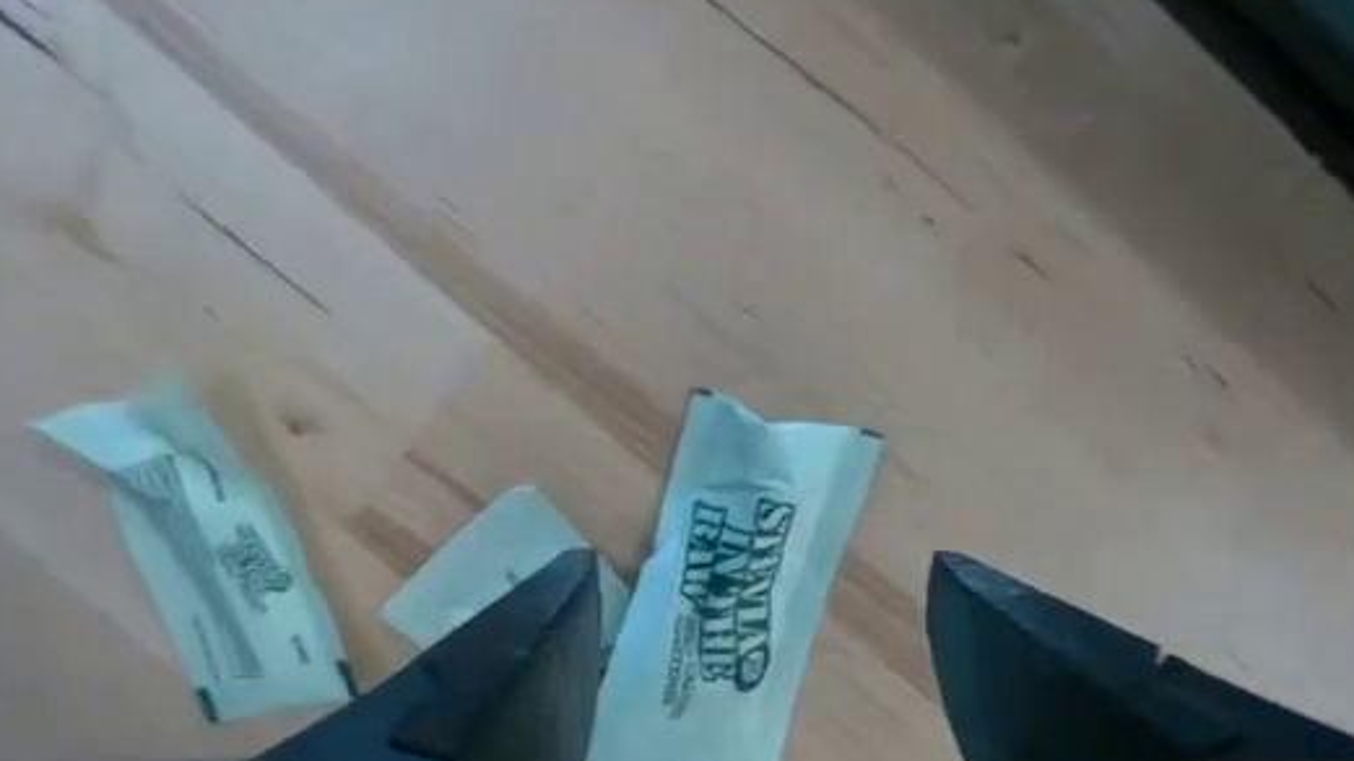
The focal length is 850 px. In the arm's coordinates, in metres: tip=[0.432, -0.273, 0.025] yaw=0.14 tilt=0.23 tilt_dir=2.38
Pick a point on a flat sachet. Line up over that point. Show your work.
Flat sachet: at (734, 593)
Where the gripper would land: (785, 525)
Offset right in the picture ≈ -0.008 m
Offset up in the picture ≈ -0.011 m
Picture right, in the arm's axes = (cos(yaw), sin(yaw)) = (cos(0.14), sin(0.14)) = (0.990, 0.140)
Picture up, in the arm's axes = (-sin(yaw), cos(yaw)) = (-0.140, 0.990)
Move = offset right × picture right + offset up × picture up = -0.008 × (0.990, 0.140) + (-0.011) × (-0.140, 0.990) = (-0.006, -0.012) m
New position = tip + move = (0.432, -0.273) + (-0.006, -0.012) = (0.426, -0.285) m
Length of the move = √((-0.006)² + (-0.012)²) = 0.013 m
Lined up to begin with (within 0.02 m)? 0.013 < 0.02, so yes
